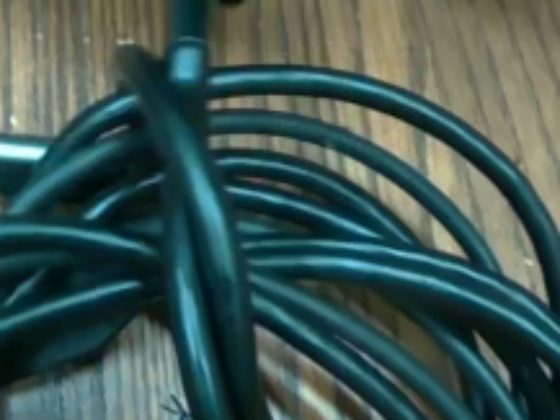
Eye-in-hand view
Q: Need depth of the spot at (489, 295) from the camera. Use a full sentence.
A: The camera sees the spot at (489, 295) at a depth of 0.129 metres.
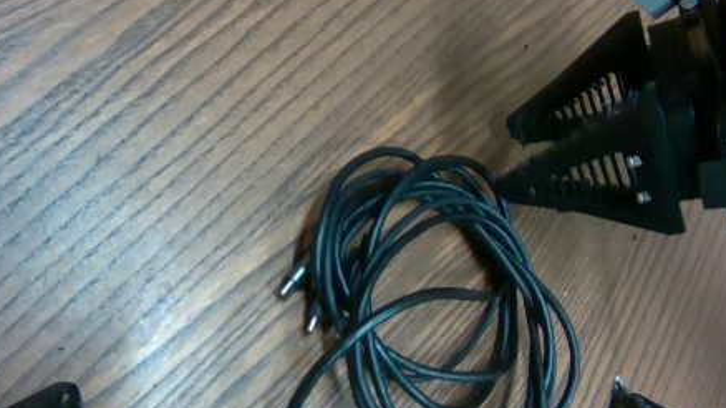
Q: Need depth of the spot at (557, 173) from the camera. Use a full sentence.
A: The camera sees the spot at (557, 173) at a depth of 0.248 metres.
